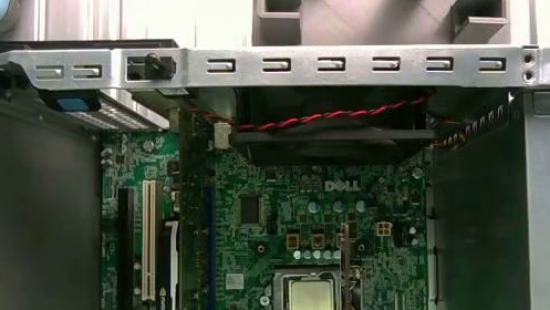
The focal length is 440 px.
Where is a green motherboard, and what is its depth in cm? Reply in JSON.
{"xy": [222, 276], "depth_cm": 32.7}
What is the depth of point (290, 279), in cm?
32.3
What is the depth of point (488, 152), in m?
0.232
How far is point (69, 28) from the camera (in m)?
0.348
